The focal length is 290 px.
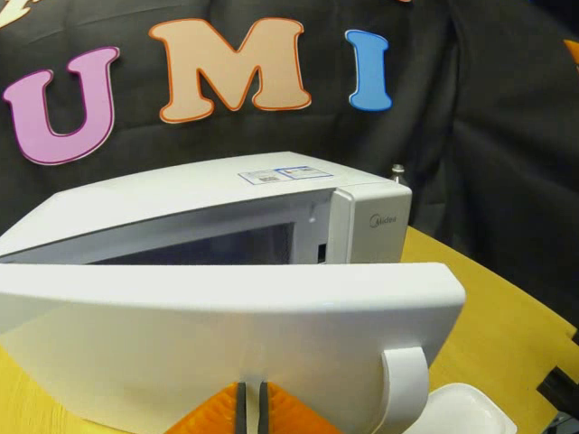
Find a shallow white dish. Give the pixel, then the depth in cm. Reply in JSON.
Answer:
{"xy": [458, 430], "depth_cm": 20.3}

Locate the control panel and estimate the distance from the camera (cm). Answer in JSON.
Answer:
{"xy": [370, 223], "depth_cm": 25.5}

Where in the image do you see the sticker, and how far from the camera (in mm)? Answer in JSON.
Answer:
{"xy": [288, 171], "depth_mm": 313}

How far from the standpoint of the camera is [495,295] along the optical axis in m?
0.467

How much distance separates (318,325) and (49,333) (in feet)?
0.477

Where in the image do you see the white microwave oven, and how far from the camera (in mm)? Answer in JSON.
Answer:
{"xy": [218, 214], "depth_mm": 212}

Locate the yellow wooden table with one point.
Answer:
[27, 430]

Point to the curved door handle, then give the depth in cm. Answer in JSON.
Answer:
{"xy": [406, 390], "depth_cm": 10.0}

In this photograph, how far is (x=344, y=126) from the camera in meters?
0.697

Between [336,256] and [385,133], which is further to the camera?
[385,133]

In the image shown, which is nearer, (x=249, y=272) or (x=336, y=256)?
(x=249, y=272)

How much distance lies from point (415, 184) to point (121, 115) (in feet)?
2.845

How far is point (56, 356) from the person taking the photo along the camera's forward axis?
0.115 m

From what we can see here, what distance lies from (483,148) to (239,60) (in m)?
0.783

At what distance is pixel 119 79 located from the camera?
476 mm

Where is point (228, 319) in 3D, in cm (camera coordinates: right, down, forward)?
(-2.3, 4.5, 10.2)

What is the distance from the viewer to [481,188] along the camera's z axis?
0.834 metres

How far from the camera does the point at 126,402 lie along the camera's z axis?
0.138 m

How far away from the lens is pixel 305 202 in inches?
9.61

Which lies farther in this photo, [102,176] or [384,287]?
[102,176]

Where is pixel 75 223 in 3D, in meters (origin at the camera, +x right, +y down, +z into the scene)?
(-0.171, -0.002, 0.187)

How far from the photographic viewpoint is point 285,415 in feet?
0.306

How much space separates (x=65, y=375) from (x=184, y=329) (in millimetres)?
131
